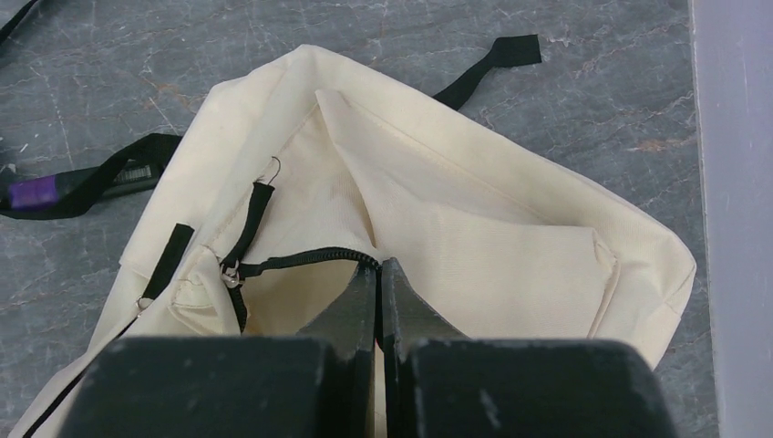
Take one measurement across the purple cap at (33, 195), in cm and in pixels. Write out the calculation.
Physical size ~ 2.4 cm
Edge pixels: (30, 179), (36, 210)
Size in the image = sqrt((36 - 30)**2 + (210 - 179)**2) = 32 px
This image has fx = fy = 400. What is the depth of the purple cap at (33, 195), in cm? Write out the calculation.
Distance = focal length * physical size / size in the image = 400 * 2.4 / 32 = 30.0 cm
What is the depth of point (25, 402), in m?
0.289
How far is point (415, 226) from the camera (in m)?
0.237
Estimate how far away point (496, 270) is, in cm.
24.7
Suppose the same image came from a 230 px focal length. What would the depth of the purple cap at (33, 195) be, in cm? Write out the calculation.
Distance = focal length * physical size / size in the image = 230 * 2.4 / 32 = 17.2 cm
